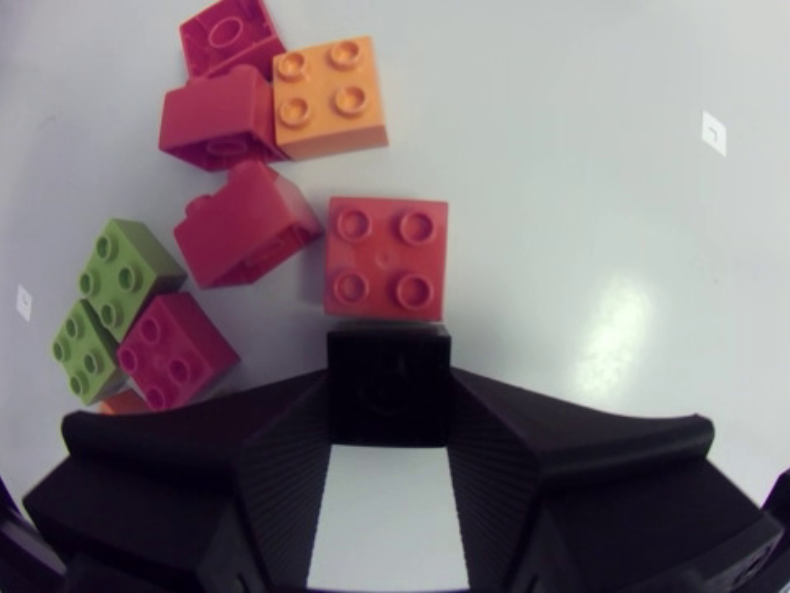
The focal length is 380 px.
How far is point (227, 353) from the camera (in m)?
0.113
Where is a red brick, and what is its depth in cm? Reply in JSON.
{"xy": [387, 256], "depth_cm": 9.6}
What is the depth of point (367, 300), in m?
0.096
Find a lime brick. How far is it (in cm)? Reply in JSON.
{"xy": [104, 305], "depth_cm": 10.2}
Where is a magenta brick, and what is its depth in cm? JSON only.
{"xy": [178, 350], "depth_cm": 10.1}
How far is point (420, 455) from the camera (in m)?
0.117
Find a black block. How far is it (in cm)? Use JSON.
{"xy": [387, 382], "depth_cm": 9.1}
